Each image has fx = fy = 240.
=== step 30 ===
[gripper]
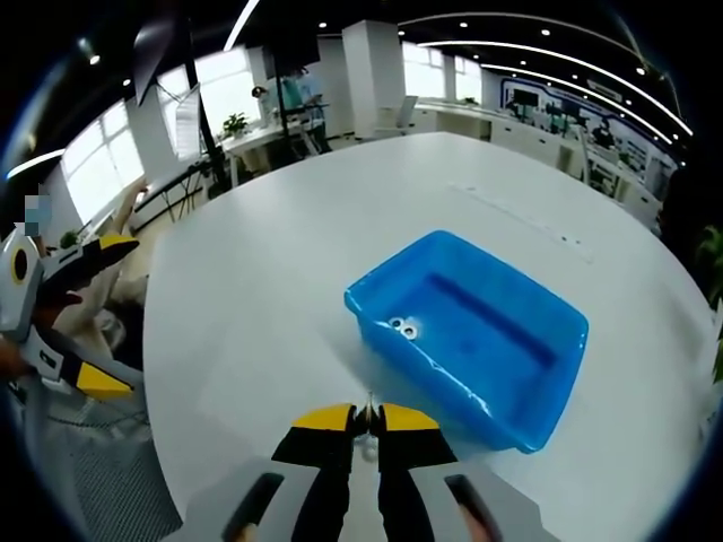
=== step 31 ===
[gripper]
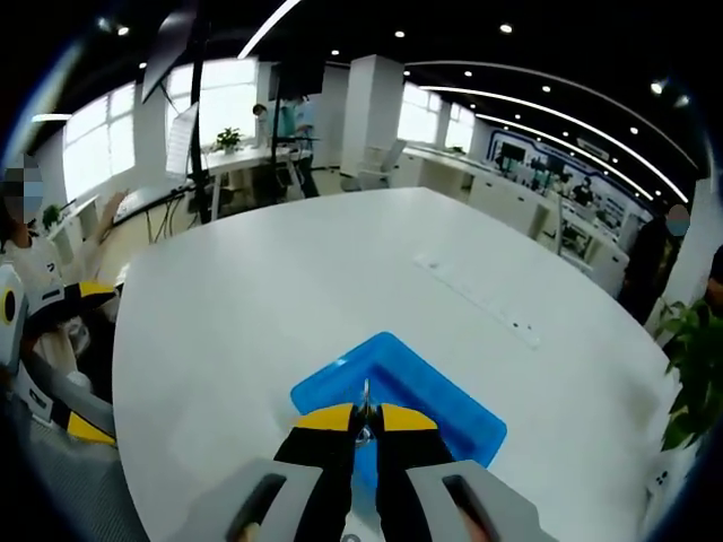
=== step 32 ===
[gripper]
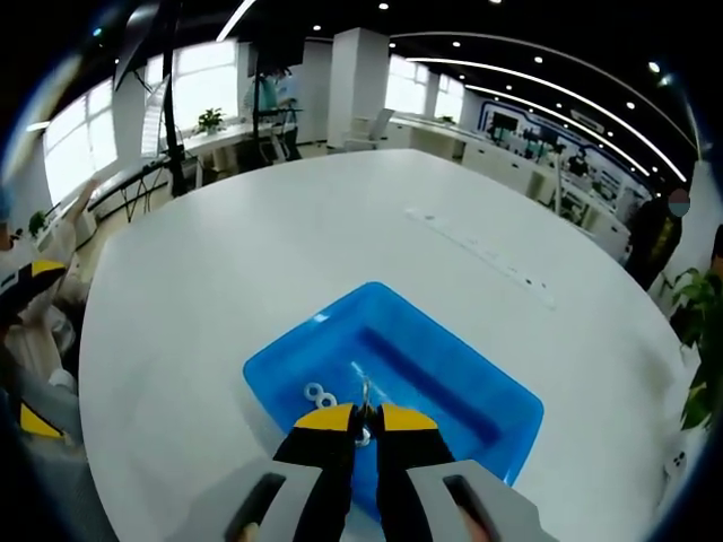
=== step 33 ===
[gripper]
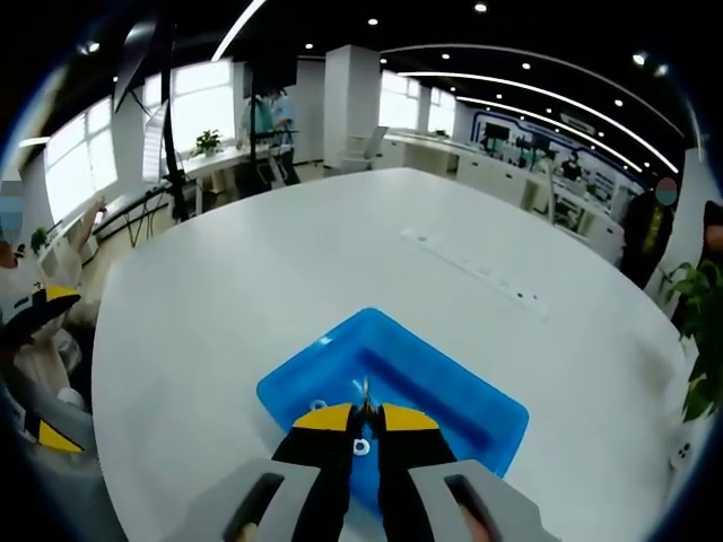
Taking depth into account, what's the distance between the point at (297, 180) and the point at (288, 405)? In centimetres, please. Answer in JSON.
{"result_cm": 263.4}

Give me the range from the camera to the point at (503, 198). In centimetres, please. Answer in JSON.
{"result_cm": 200.5}

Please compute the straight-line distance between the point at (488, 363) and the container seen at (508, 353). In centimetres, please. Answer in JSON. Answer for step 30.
{"result_cm": 2.3}

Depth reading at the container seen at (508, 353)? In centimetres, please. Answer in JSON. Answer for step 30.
{"result_cm": 17.5}

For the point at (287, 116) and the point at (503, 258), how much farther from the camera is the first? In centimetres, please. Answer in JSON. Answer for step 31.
{"result_cm": 70.4}

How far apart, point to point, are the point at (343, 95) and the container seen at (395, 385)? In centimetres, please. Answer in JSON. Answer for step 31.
{"result_cm": 503.1}

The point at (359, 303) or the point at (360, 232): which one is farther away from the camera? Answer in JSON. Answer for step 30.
{"result": "point at (360, 232)"}

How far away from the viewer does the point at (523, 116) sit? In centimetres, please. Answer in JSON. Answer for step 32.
{"result_cm": 323.4}

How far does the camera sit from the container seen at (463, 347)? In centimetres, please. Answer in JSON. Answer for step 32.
{"result_cm": 15.0}

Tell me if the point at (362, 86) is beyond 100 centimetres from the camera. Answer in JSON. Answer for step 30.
{"result": true}

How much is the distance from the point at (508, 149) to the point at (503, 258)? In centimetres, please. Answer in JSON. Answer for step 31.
{"result_cm": 507.4}

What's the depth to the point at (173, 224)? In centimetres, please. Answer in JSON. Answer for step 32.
{"result_cm": 34.6}

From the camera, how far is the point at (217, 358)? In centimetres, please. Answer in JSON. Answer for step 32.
{"result_cm": 17.9}

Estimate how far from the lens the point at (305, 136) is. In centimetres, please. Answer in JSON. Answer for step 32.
{"result_cm": 380.0}

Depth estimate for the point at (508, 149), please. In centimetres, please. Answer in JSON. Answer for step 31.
{"result_cm": 375.3}

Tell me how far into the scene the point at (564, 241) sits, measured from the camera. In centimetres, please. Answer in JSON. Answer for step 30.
{"result_cm": 28.1}

